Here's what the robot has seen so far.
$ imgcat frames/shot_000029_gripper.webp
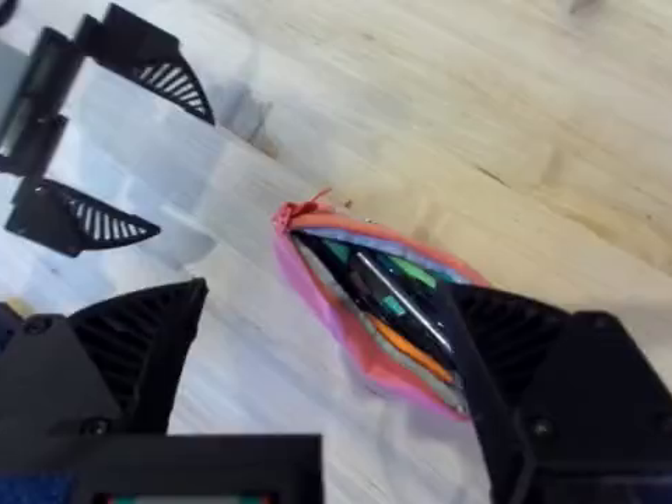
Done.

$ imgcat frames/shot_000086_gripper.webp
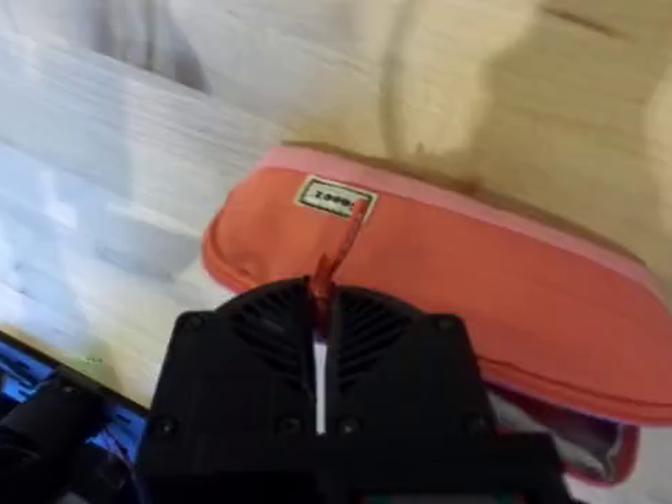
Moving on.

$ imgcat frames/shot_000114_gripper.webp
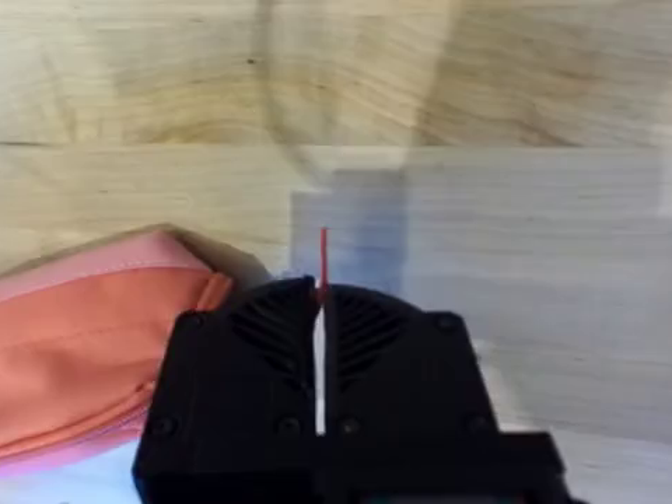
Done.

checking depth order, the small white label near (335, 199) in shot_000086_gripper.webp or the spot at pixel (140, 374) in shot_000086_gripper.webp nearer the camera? small white label near (335, 199) in shot_000086_gripper.webp
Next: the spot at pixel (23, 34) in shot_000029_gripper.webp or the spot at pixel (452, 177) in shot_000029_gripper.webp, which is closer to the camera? spot at pixel (452, 177) in shot_000029_gripper.webp
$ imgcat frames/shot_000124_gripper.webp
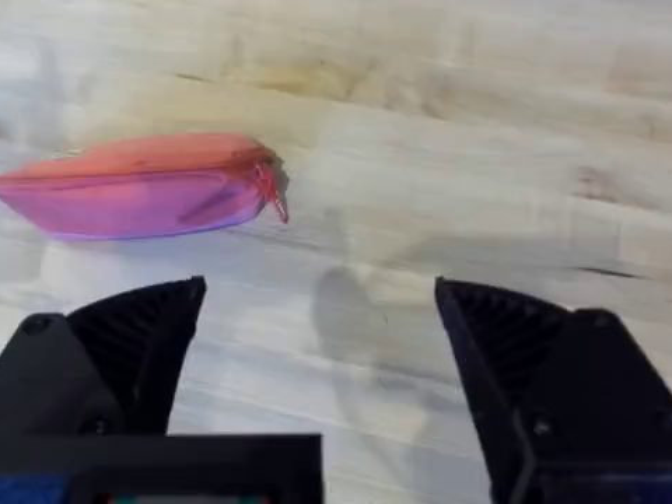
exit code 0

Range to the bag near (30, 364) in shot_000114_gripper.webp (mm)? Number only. 226
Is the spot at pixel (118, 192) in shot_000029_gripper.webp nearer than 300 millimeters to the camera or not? no
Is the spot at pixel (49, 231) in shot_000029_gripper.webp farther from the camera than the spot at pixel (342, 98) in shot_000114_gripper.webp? yes
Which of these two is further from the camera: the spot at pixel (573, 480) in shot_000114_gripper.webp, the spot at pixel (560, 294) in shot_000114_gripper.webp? spot at pixel (573, 480) in shot_000114_gripper.webp
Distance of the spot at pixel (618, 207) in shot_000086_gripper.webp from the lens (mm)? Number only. 252
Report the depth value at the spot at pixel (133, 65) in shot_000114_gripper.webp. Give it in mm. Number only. 202
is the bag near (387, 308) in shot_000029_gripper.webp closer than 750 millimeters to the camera yes
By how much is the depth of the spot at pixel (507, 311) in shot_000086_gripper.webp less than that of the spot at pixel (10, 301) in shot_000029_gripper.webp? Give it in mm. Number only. 333
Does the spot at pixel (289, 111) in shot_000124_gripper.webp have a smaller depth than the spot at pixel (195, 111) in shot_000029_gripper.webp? no
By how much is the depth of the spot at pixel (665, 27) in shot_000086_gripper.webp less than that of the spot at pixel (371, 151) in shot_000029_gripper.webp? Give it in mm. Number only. 254
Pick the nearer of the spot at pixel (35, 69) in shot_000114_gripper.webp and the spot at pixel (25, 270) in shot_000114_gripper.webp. spot at pixel (35, 69) in shot_000114_gripper.webp
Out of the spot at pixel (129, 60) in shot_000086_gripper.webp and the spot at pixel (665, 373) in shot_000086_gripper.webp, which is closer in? spot at pixel (665, 373) in shot_000086_gripper.webp
